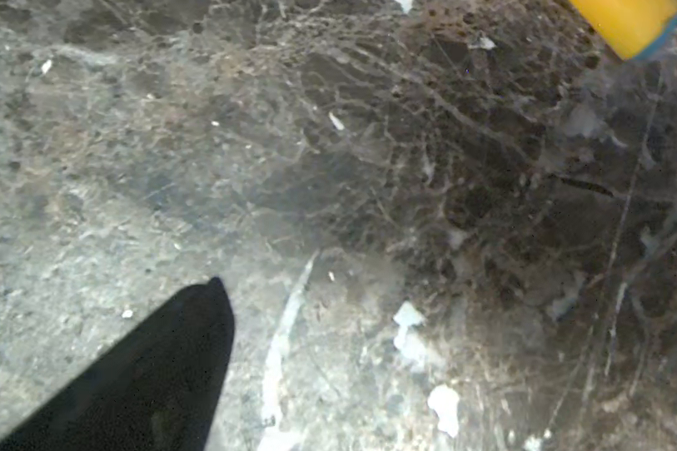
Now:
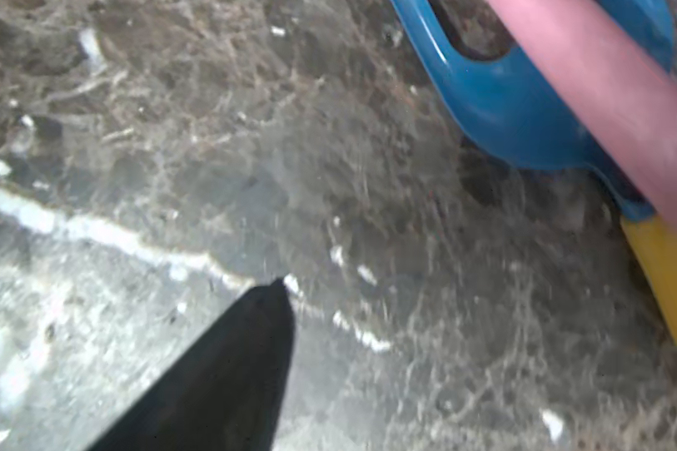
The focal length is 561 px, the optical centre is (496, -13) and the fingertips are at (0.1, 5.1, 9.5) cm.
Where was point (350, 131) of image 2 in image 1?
out of view
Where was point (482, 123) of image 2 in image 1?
out of view
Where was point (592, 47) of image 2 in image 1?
out of view
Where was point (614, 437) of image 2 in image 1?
[460, 2]
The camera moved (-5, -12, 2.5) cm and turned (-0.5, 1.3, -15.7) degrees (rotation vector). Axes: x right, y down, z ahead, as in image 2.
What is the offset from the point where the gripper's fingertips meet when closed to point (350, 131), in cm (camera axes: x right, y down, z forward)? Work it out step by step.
In image 1: out of view, so can't triangulate
Depth by eye ≈ 15.5 cm
Right of the camera ≈ -4.0 cm
Down from the camera ≈ 3.7 cm
From the fingertips = (right, down, depth) - fingertips = (-4.0, 3.7, 15.5) - (0.1, 5.1, 9.5) = (-4.1, -1.4, 6.0) cm
Would the fingertips close on that exact spot? no
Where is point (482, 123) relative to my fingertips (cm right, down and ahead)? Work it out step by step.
In image 1: out of view, so can't triangulate
Depth by eye ≈ 15.4 cm
Right of the camera ≈ -0.4 cm
Down from the camera ≈ 3.5 cm
From the fingertips = (right, down, depth) - fingertips = (-0.4, 3.5, 15.4) - (0.1, 5.1, 9.5) = (-0.5, -1.6, 5.9) cm
Would the fingertips close on that exact spot? no
